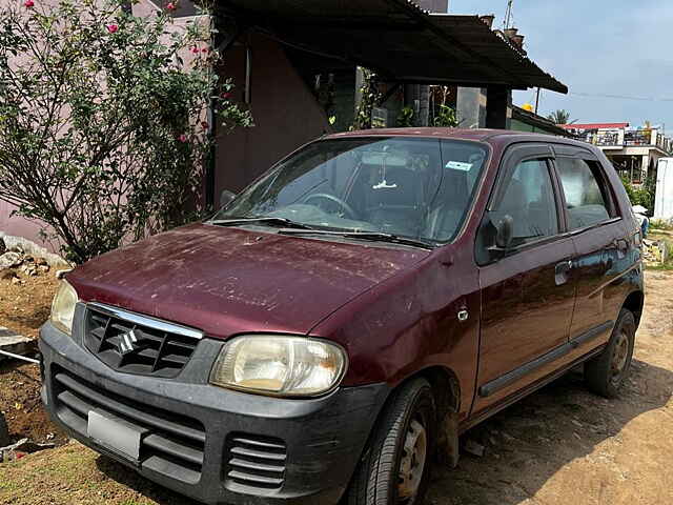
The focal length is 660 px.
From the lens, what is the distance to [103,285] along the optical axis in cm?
277

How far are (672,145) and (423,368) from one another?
6063 cm

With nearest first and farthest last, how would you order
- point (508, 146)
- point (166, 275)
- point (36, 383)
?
1. point (166, 275)
2. point (508, 146)
3. point (36, 383)

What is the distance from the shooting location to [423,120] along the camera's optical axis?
1237 centimetres

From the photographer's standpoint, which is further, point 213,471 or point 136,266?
point 136,266

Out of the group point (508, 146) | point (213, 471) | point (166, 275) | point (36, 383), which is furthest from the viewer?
point (36, 383)

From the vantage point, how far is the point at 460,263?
9.79 ft

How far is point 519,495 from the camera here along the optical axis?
335 cm

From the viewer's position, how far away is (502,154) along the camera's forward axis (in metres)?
3.51

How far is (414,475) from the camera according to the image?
280cm

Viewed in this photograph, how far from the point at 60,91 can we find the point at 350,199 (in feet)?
11.0

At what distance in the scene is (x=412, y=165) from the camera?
355 centimetres

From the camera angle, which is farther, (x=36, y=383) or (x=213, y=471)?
(x=36, y=383)

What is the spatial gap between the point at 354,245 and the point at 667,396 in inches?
136

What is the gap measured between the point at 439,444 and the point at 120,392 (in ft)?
4.71

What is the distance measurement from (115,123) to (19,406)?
254cm

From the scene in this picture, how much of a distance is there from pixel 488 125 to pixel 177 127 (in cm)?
740

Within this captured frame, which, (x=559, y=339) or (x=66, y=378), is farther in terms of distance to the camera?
(x=559, y=339)

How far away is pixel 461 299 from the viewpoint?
291 centimetres

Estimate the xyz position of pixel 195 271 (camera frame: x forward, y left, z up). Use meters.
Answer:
(2.75, 0.59, -0.08)

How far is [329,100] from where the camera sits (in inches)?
346

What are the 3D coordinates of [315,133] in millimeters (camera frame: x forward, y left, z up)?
(8562, 267, 1553)

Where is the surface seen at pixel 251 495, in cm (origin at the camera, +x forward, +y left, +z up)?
(230, 30, -85)
